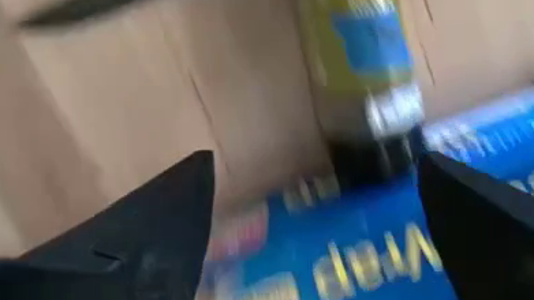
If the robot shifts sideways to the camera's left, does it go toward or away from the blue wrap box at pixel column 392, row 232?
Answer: Away from
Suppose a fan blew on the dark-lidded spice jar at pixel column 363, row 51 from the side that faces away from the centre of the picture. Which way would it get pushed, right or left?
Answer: Left
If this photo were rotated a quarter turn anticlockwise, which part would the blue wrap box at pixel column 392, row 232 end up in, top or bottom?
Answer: Top
